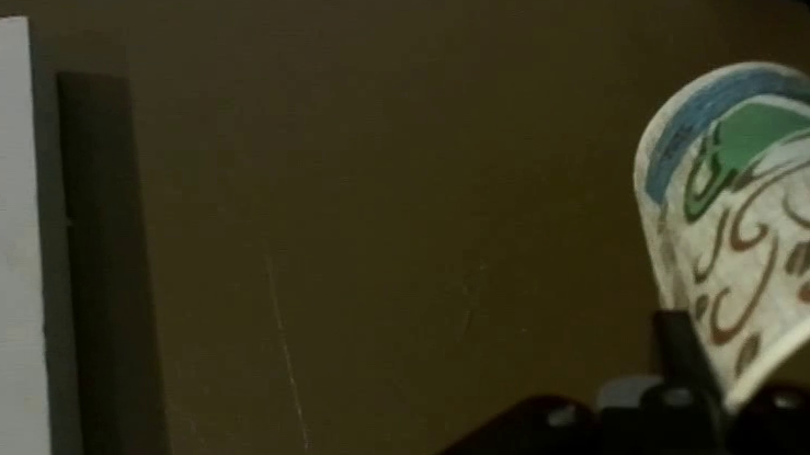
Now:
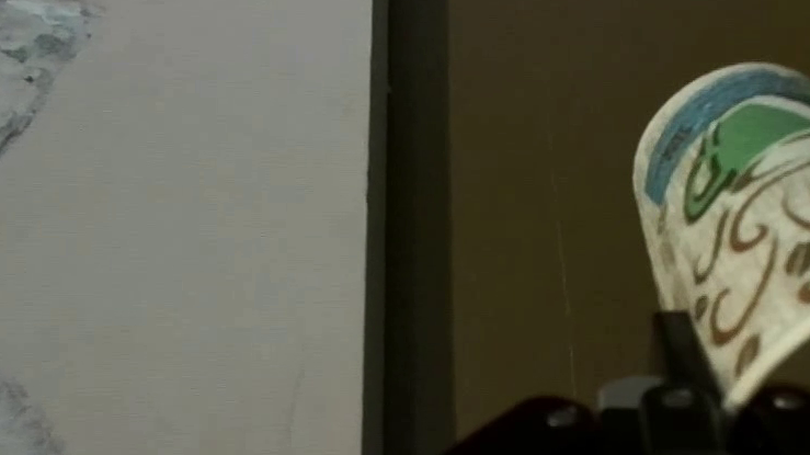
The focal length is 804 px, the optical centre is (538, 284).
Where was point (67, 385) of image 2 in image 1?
out of view
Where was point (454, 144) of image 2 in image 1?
[155, 278]
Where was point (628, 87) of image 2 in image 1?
[346, 195]
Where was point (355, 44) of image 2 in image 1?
[15, 180]
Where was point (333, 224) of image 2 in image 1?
[2, 399]
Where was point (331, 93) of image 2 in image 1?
out of view
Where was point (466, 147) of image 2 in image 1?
[170, 280]
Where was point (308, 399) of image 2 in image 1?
out of view
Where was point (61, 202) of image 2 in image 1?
out of view
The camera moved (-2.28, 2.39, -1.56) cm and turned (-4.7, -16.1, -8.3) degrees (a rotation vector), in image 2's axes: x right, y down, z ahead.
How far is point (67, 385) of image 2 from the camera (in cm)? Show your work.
Match in image 1: out of view, so can't triangulate
Depth ≈ 38.5 cm
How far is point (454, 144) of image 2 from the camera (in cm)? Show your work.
Match in image 1: (155, 278)
Lens distortion: small
Without the rotation = (155, 278) rotated by (4.7, 16.1, 8.3) degrees = (412, 180)
Disparity in x = 412 - 454 = -42 px
Pixels from centre = 412 - 538 = -126 px
Depth = (focal length * move right - pixels from centre * move ahead) / disparity = (804 * (-2.28) - (-126) * (-1.56)) / (-42) = (-1833.12 - 196.56) / (-42) = -2029.68 / (-42) = 48.3 cm
